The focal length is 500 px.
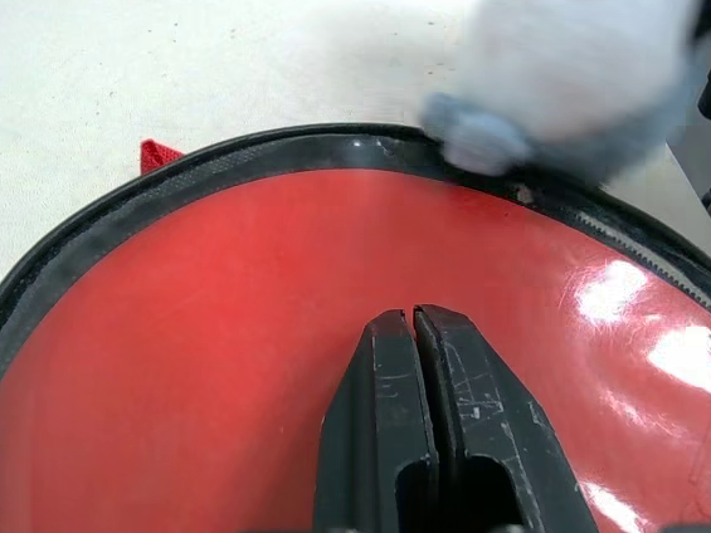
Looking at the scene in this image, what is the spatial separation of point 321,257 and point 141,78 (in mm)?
152

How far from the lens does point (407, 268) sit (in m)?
0.122

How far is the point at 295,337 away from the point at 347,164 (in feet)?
0.188

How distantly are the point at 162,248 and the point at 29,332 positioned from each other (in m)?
0.033

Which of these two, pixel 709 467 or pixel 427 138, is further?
pixel 427 138

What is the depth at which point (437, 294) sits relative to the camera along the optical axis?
118 mm

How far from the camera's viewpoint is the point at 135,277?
0.374 feet

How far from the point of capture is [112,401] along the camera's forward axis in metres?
0.097

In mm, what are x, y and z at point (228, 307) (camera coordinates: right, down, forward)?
(-28, 9, 111)

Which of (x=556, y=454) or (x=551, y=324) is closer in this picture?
(x=556, y=454)

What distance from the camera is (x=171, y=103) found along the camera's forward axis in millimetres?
208

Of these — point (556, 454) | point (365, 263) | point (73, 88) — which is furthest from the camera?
point (73, 88)

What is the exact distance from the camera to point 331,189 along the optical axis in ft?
0.449

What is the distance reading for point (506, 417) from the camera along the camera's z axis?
6.6cm

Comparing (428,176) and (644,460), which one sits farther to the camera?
(428,176)

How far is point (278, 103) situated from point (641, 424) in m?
0.178

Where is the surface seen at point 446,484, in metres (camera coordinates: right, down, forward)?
(0.011, 0.028, 0.063)

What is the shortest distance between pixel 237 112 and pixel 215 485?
15.9 cm

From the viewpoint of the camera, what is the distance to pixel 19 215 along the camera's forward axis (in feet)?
0.530

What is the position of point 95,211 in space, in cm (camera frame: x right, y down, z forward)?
(-6.6, -1.4, 12.7)

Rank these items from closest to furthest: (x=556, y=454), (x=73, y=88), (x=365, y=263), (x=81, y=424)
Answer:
(x=556, y=454) < (x=81, y=424) < (x=365, y=263) < (x=73, y=88)

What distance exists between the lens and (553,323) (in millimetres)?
115
